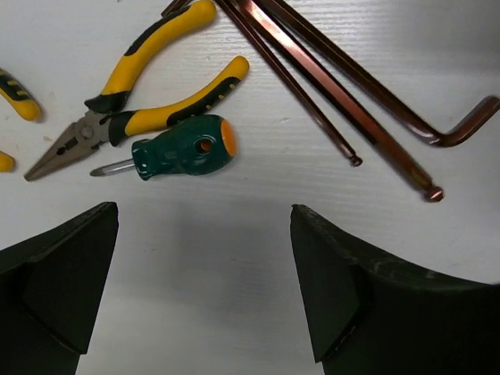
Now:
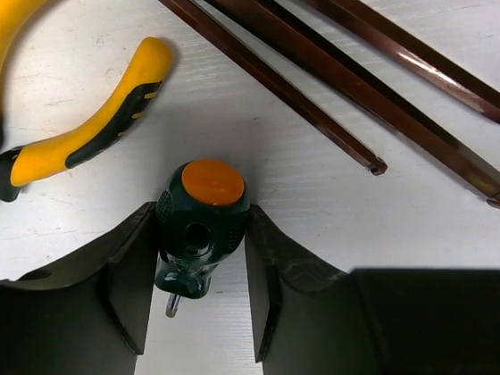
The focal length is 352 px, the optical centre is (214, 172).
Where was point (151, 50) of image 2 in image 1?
[240, 61]
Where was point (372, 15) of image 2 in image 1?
[357, 67]
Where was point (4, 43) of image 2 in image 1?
[159, 45]
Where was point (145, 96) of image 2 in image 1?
[230, 85]
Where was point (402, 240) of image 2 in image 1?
[371, 227]
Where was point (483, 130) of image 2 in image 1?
[419, 148]
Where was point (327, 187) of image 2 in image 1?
[323, 174]
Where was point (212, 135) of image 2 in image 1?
[257, 125]
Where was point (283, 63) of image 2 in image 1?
[307, 87]
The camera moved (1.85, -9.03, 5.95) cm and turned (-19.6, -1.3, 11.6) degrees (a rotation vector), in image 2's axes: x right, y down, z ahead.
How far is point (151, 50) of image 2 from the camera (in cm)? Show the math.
In image 1: (240, 61)
Lens distortion: small
Without the rotation = (240, 61) rotated by (19.6, 1.3, -11.6) degrees = (213, -98)
Shift in y = -98 - 50 = -148 px
Pixels from centre = -98 - 172 = -270 px
Depth = (focal length · move down - pixels from centre · move ahead) / shift = (352 · (-9.03) - (-270) · 5.95) / (-148) = (-3178.56 - (-1606.5)) / (-148) = -1572.06 / (-148) = 10.6 cm
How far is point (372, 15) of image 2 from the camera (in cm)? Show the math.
In image 1: (357, 67)
Lens distortion: small
Without the rotation = (357, 67) rotated by (19.6, 1.3, -11.6) degrees = (354, -124)
Shift in y = -124 - 15 = -139 px
Pixels from centre = -124 - 172 = -296 px
Depth = (focal length · move down - pixels from centre · move ahead) / shift = (352 · (-9.03) - (-296) · 5.95) / (-139) = (-3178.56 - (-1761.2)) / (-139) = -1417.36 / (-139) = 10.2 cm
